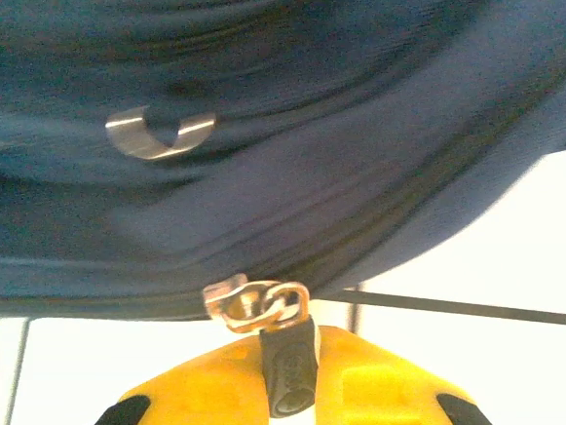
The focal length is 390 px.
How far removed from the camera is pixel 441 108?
0.350 ft

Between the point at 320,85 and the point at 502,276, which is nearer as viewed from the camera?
the point at 320,85

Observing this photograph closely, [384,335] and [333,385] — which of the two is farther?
[384,335]

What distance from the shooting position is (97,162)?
100 millimetres

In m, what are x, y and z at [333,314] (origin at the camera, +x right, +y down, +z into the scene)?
(0.016, 0.033, 0.123)

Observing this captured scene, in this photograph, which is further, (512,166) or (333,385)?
(512,166)

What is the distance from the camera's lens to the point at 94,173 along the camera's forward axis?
102 mm

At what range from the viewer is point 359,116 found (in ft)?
0.34

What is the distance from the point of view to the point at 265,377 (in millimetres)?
70

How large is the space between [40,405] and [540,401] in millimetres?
157

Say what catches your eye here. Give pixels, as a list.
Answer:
- metal slider (253, 301)

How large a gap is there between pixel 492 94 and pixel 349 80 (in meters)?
0.04

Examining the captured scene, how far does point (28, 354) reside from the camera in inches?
4.45

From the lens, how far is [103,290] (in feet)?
0.34

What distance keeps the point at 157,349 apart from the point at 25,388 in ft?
0.13

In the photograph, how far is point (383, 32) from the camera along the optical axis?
104mm

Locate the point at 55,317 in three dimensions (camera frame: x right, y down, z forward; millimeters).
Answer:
(-65, 30, 108)

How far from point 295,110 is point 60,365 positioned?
102 millimetres
